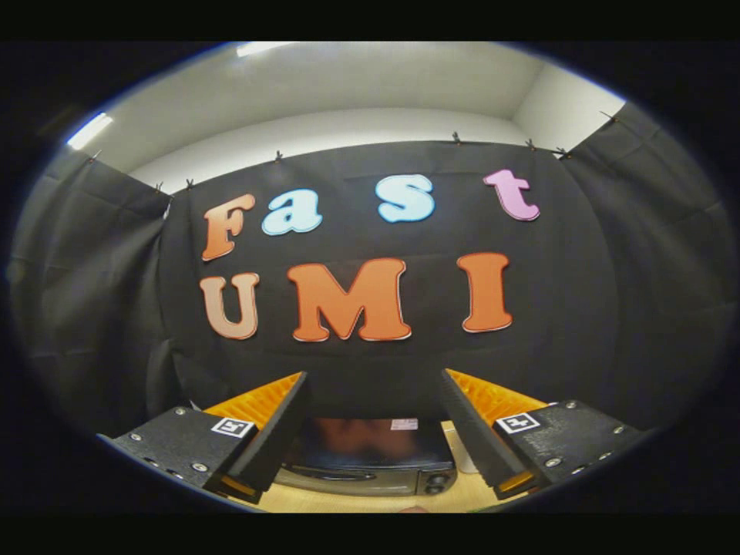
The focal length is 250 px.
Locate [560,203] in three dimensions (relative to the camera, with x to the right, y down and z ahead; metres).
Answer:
(0.807, -0.377, 0.810)

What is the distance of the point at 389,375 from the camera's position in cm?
75.1

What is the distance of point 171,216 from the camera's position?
1010 millimetres

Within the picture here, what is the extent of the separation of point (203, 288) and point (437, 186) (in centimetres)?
106.0

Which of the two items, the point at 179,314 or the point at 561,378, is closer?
the point at 561,378

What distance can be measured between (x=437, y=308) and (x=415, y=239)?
27.2 centimetres

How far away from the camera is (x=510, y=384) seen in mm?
686

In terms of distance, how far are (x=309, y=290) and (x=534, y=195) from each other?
98.6cm

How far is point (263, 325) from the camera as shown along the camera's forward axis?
2.778 ft

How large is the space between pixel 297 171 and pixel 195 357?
104.5 centimetres

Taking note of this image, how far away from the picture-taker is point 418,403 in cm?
72.0

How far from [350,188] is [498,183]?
23.14 inches

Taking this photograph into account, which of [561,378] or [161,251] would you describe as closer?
[561,378]

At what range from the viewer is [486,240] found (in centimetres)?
80.2

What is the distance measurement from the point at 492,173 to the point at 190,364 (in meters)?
1.636

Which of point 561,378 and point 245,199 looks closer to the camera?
point 561,378

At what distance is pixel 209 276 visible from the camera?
0.925 meters

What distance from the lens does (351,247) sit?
84.9 cm

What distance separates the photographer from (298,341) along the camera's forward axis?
81.3 centimetres

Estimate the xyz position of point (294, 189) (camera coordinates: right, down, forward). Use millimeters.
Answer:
(-308, -413, 937)

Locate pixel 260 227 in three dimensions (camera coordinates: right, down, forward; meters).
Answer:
(-0.440, -0.235, 0.930)
